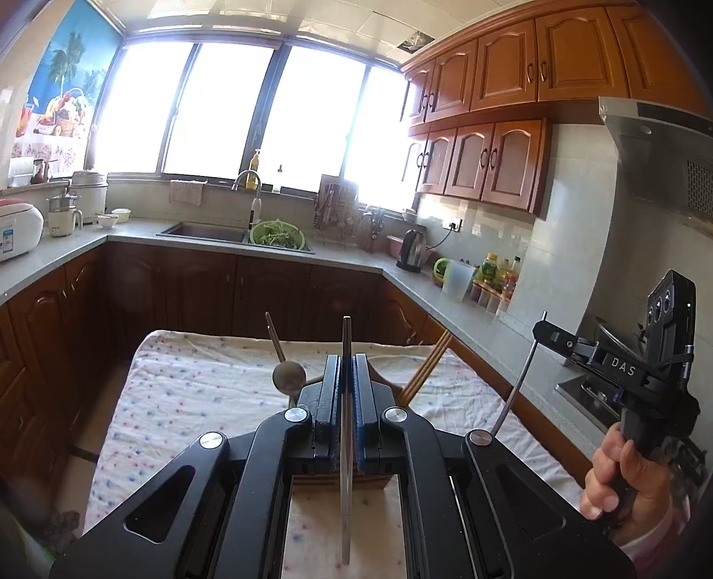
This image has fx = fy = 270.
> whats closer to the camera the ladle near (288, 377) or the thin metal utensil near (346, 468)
The thin metal utensil.
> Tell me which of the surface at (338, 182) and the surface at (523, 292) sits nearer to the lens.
The surface at (523, 292).
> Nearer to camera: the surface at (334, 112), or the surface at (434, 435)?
The surface at (434, 435).
